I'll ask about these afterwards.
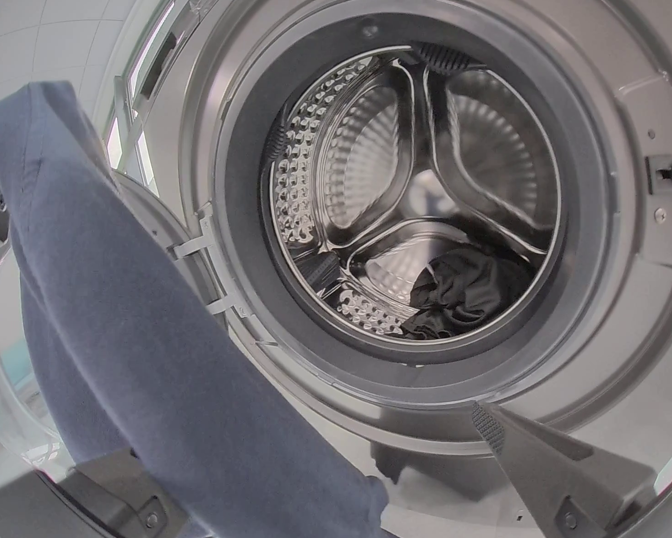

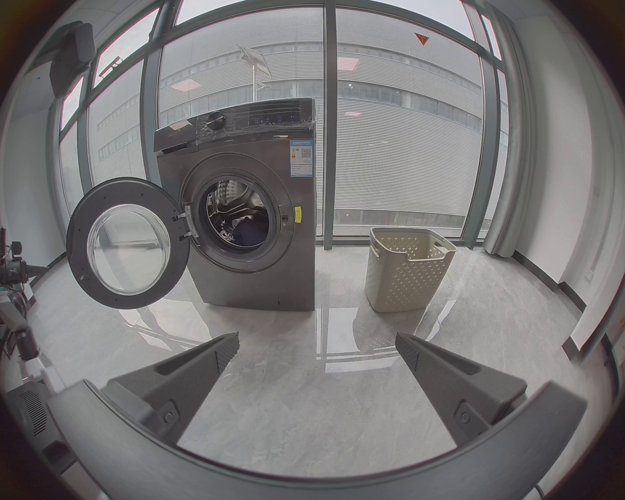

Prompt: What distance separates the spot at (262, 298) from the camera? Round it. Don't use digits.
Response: seventy-three centimetres

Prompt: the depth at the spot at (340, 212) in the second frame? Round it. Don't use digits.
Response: one hundred thirty-one centimetres

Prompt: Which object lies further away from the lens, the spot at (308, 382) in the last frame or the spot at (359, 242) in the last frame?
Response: the spot at (359, 242) in the last frame

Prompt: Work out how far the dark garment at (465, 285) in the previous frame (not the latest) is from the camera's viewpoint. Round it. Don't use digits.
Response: twenty-five centimetres

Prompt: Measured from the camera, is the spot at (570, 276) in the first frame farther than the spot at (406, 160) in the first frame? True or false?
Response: false

